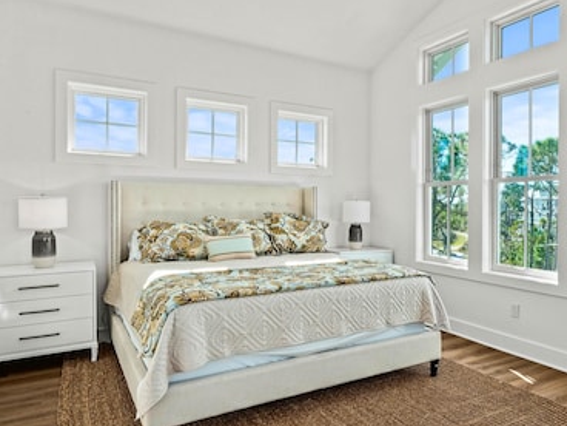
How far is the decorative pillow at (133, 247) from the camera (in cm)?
386.1
